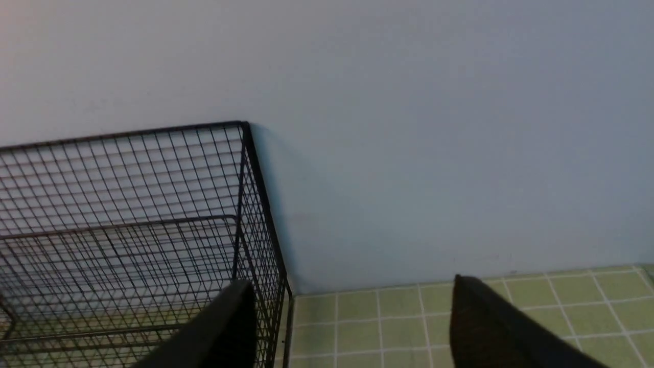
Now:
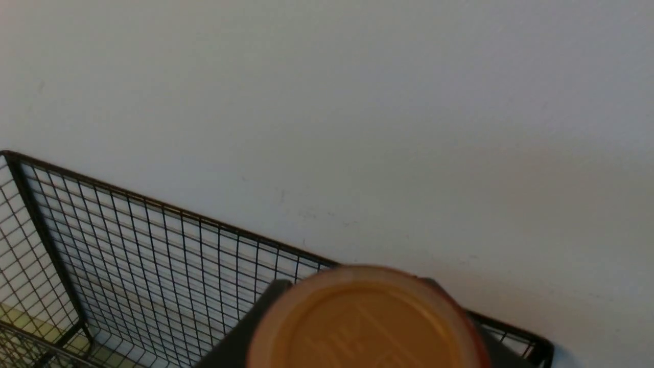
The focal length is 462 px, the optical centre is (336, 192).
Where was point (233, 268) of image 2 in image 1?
[80, 177]
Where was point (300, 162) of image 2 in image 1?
[75, 69]
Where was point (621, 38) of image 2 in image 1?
out of view
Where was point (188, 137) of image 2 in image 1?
[7, 86]
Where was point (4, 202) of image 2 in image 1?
out of view
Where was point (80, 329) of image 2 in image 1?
[6, 312]
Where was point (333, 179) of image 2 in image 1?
[98, 71]
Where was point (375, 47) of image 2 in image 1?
out of view
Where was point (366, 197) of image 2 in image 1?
[120, 74]
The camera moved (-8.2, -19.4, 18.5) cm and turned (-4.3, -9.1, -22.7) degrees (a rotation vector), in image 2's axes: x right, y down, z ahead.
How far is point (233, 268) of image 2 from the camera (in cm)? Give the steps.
In image 1: (80, 177)
Lens distortion: small
With the camera's turn undone = (80, 177) rotated by (4.3, 9.1, 22.7) degrees = (195, 66)
Disparity in y = 66 - 268 = -202 px
Pixels from centre = 66 - 192 = -126 px
Depth = (focal length × move down - pixels from centre × move ahead) / disparity = (462 × (-19.4) - (-126) × 18.5) / (-202) = (-8962.8 - (-2331)) / (-202) = -6631.8 / (-202) = 32.8 cm
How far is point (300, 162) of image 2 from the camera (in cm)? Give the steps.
In image 1: (75, 69)
Lens distortion: small
With the camera's turn undone = (75, 69) rotated by (4.3, 9.1, 22.7) degrees = (227, -34)
Disparity in y = -34 - 162 = -196 px
Pixels from centre = -34 - 192 = -226 px
Depth = (focal length × move down - pixels from centre × move ahead) / disparity = (462 × (-19.4) - (-226) × 18.5) / (-196) = (-8962.8 - (-4181)) / (-196) = -4781.8 / (-196) = 24.4 cm
